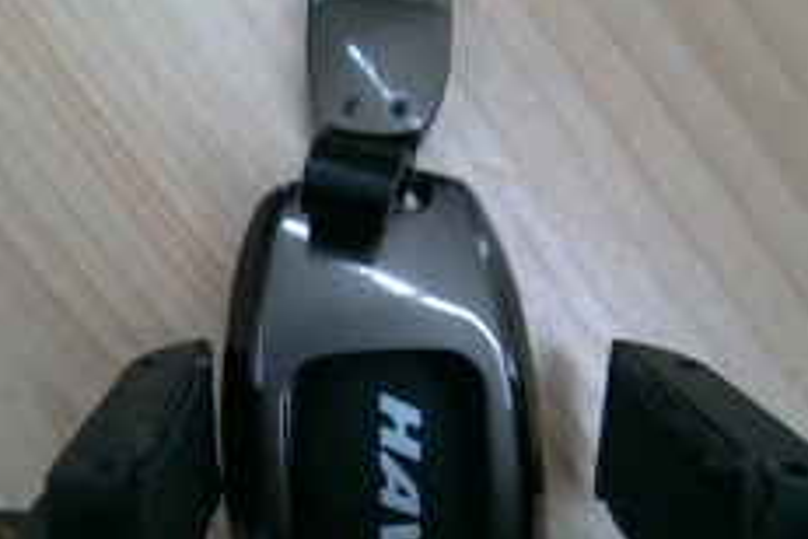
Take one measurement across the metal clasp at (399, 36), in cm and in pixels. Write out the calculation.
True size ≈ 2.0 cm
Edges: (309, 36), (449, 36)
Size in pixels = 449 − 309 = 140 px
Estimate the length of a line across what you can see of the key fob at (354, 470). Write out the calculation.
True size ≈ 3.5 cm
Edges: (225, 470), (540, 470)
Size in pixels = 540 − 225 = 315 px
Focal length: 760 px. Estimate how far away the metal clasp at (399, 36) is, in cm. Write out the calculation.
Depth = focal length × true size / size in pixels = 760 × 2.0 / 140 = 10.9 cm
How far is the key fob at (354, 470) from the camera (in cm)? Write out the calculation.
Depth = focal length × true size / size in pixels = 760 × 3.5 / 315 = 8.4 cm
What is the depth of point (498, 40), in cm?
11.7
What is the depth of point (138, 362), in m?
0.088
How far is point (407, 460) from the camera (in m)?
0.083
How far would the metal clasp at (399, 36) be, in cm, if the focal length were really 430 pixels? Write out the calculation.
Depth = focal length × true size / size in pixels = 430 × 2.0 / 140 = 6.1 cm
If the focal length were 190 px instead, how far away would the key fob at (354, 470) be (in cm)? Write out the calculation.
Depth = focal length × true size / size in pixels = 190 × 3.5 / 315 = 2.1 cm
